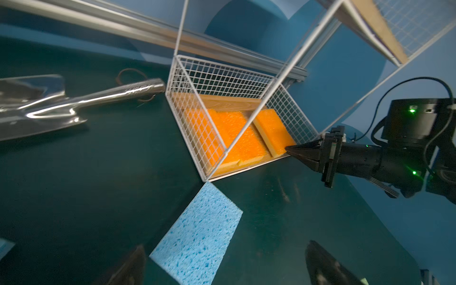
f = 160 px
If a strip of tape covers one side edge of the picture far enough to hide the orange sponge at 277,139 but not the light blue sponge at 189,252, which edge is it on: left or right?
Right
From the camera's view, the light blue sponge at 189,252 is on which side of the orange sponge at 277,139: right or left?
Left
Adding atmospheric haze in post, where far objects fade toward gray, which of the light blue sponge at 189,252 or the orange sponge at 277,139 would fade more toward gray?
The orange sponge
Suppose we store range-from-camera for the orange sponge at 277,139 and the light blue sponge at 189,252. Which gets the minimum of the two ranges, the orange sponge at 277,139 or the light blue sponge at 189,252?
The light blue sponge
